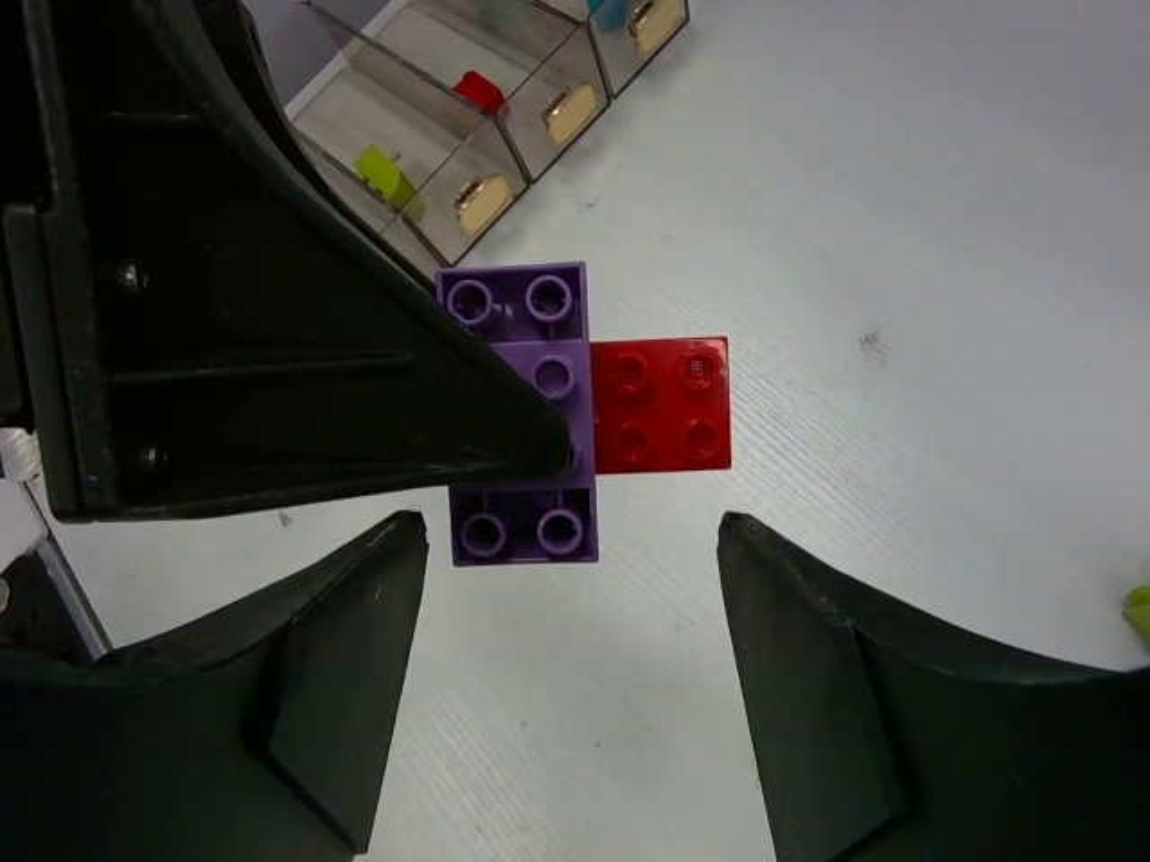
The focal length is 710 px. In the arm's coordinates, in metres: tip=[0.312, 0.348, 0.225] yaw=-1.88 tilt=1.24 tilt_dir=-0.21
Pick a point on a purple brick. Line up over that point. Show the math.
Purple brick: pixel (525, 309)
Going straight down, the gripper lands at: (568, 527)
Offset right in the image: about -0.003 m
Offset up in the image: about 0.042 m
Image right, in the arm's axes = (cos(yaw), sin(yaw)) = (cos(-1.88), sin(-1.88)) = (-0.304, -0.953)
Image up, in the arm's axes = (-sin(yaw), cos(yaw)) = (0.953, -0.304)
Move = offset right * image right + offset up * image up = -0.003 * (-0.304, -0.953) + 0.042 * (0.953, -0.304) = (0.041, -0.010) m
Target = tip + move = (0.312, 0.348) + (0.041, -0.010) = (0.353, 0.338) m
Distance to move = sqrt(0.041^2 + (-0.010)^2) = 0.042 m
Lined up already (within 0.02 m)? 0.042 >= 0.02, so no
